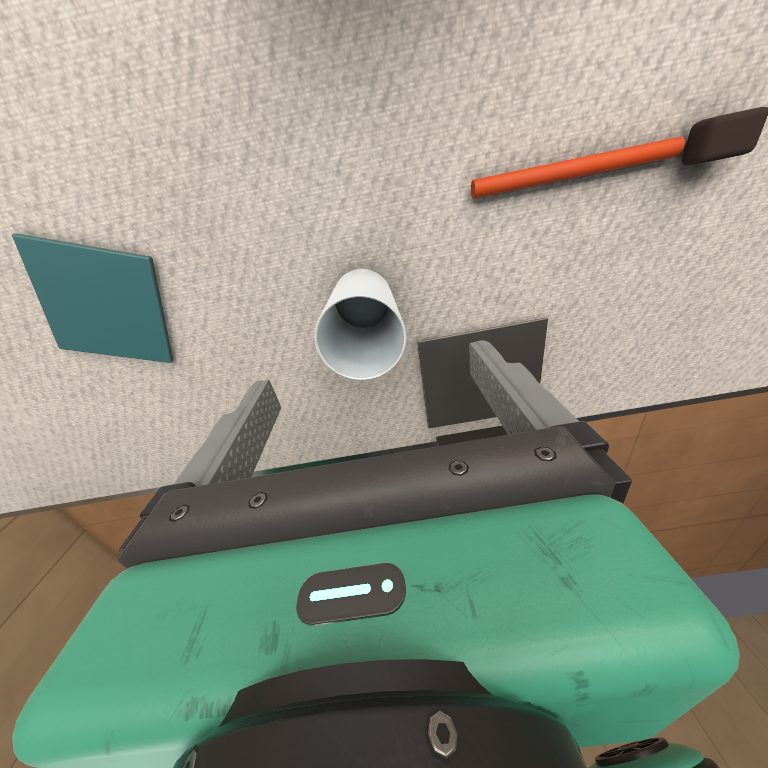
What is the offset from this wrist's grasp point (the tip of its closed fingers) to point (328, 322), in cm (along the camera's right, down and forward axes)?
(-4.9, -5.8, 13.1)

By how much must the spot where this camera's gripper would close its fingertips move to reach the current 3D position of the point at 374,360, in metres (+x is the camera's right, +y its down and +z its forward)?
(-0.002, -0.019, 0.121)

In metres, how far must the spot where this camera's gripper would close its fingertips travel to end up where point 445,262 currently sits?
0.23

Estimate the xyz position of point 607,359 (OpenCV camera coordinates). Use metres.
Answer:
(0.318, -0.035, 0.415)

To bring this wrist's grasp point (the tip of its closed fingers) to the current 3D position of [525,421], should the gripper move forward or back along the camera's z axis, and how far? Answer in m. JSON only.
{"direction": "back", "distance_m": 0.063}

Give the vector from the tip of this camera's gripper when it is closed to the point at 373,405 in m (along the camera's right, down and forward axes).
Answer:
(-0.008, 0.036, 0.271)

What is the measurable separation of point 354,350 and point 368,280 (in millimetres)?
71

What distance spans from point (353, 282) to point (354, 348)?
0.230 ft

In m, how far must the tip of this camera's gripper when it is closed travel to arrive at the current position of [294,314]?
0.23

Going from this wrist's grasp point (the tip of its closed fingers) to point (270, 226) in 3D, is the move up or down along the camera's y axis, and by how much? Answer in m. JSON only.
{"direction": "up", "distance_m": 0.163}

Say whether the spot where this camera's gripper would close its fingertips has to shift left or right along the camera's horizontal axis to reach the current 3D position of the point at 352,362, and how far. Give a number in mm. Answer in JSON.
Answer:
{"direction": "left", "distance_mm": 23}

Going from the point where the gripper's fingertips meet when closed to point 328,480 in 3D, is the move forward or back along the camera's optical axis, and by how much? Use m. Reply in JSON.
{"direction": "back", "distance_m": 0.090}

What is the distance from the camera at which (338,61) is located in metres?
0.25

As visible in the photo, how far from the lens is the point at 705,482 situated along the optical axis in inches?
77.61

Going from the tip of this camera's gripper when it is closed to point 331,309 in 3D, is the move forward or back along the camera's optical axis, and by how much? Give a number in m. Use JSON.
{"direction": "forward", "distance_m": 0.154}

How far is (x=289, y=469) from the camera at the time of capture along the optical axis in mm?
535

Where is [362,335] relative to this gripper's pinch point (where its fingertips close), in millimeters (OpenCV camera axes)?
(-18, -53, 178)

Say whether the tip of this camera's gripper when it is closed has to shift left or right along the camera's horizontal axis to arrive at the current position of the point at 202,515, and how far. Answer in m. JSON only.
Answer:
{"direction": "left", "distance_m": 0.038}

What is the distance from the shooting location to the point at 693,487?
1.99 metres

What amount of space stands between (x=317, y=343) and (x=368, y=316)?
0.425 ft
